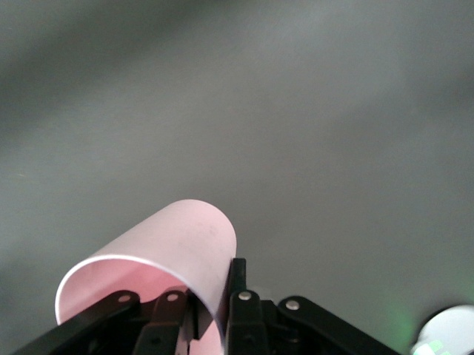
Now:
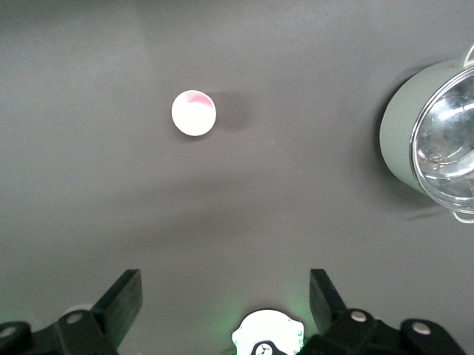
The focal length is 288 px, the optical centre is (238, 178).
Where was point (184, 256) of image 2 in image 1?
[338, 273]
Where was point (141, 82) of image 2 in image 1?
[246, 90]
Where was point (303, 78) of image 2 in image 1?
[436, 16]
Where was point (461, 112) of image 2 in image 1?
out of view
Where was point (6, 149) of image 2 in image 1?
[114, 218]
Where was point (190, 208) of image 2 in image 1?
[334, 216]
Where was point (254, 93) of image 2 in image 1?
[380, 56]
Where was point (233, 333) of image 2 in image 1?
[414, 347]
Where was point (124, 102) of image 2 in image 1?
[231, 120]
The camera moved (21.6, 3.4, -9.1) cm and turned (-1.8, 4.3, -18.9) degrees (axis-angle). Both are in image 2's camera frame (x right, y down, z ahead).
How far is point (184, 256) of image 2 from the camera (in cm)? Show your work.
Same point in image 1: (338, 273)
Lens distortion: small
Without the rotation = (338, 273) rotated by (1.8, -4.3, 18.9) degrees = (280, 284)
Disparity in x = 280 - 184 = 96 px
Pixels from centre = 280 - 238 = 42 px
Depth = (focal length * move right - pixels from centre * move ahead) / disparity = (288 * 21.6 - 42 * (-9.1)) / 96 = (6220.8 - (-382.2)) / 96 = 6603 / 96 = 68.8 cm
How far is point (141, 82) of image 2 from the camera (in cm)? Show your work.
Same point in image 1: (246, 90)
Lens distortion: small
Without the rotation = (246, 90) rotated by (1.8, -4.3, 18.9) degrees = (255, 84)
Disparity in x = 255 - 141 = 114 px
Pixels from centre = 255 - 238 = 17 px
Depth = (focal length * move right - pixels from centre * move ahead) / disparity = (288 * 21.6 - 17 * (-9.1)) / 114 = (6220.8 - (-154.7)) / 114 = 6375.5 / 114 = 55.9 cm
